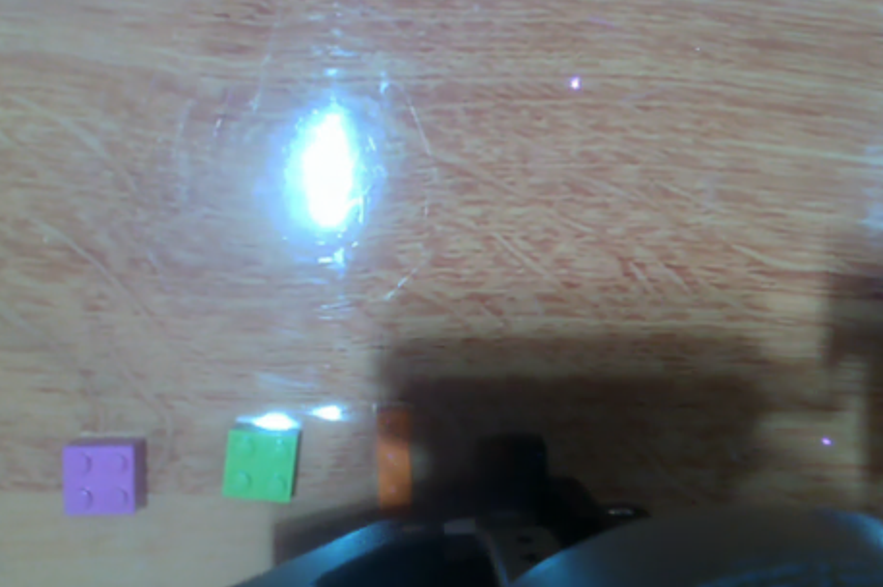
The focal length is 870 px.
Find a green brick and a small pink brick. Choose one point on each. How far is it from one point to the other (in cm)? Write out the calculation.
Green brick: at (259, 462), depth ≈ 20.7 cm
Small pink brick: at (105, 460), depth ≈ 20.3 cm
Gap in the image plane ≈ 3.5 cm
Depth gap = 20.7 - 20.3 = 0.4 cm
Distance = √(gap in the image plane² + depth gap²) = √(3.5² + 0.4²) = 3.5 cm
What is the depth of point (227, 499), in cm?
21.5
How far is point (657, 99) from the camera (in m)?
0.21
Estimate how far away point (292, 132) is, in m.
0.21
